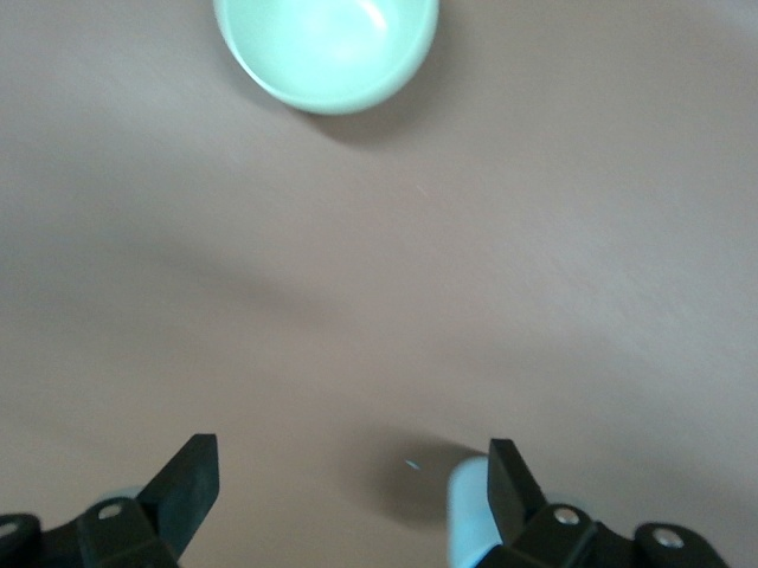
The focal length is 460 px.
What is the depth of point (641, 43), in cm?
33.0
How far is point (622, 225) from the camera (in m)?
0.35
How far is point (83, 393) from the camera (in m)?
0.38
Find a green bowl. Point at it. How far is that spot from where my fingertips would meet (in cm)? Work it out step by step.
Where the fingertips would meet: pixel (353, 462), depth: about 16.4 cm
Green bowl: pixel (326, 50), depth: about 32.4 cm
Forward = object depth - fingertip depth = 32.4 - 16.4 = 16.0 cm
Right of the fingertips: about -3.0 cm
Down from the fingertips: about -23.2 cm
Straight-line distance = sqrt(forward^2 + right^2 + down^2) = sqrt(16.0^2 + (-3.0)^2 + (-23.2)^2) = 28.3 cm
